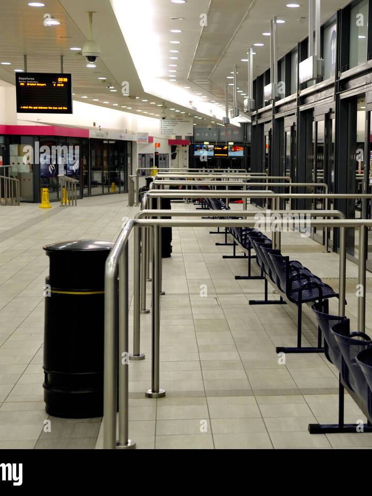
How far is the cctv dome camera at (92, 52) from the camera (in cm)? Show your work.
Opposite edges: (83, 45), (96, 61)
True size ≈ 32.5 cm
Size in the image = √((96 - 83)² + (61 - 45)²) = 21 px
Focal length ≈ 680 px
Depth = focal length · true size / size in the image = 680 · 32.5 / 21 = 1052.4 cm
